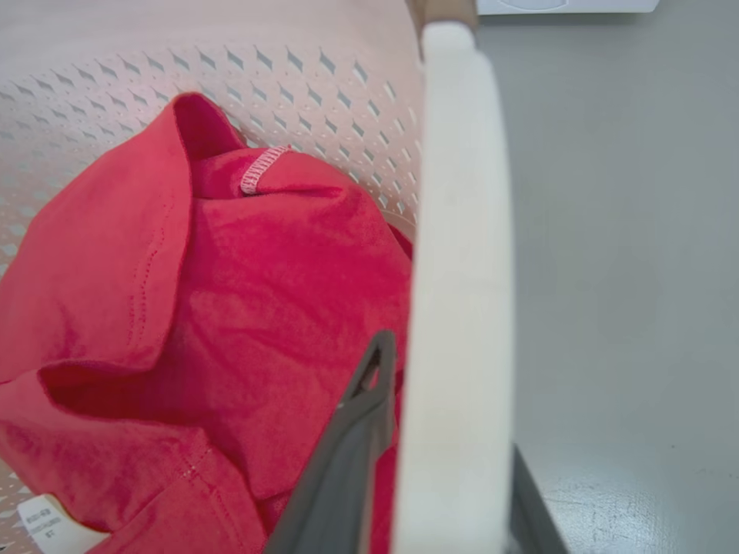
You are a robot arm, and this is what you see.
Range to point column 530, row 153? A rough figure will do.
Its depth is about 399 mm.
Which one is closer to the lens, point column 532, row 322 or point column 573, row 45, in this image?
It looks like point column 532, row 322 is nearer.
Tell which is farther away: point column 629, row 332 or point column 646, row 99.
Farther: point column 646, row 99
How far does point column 703, row 55 sit from point column 532, row 322? A rough figure will do.
332 mm
What distance separates point column 687, row 47 from the camera? A rough figure will do.
Roughly 366 mm.
From this vantage point, how far off is point column 703, row 55? A rough figure will do.
I'd estimate 358 mm.
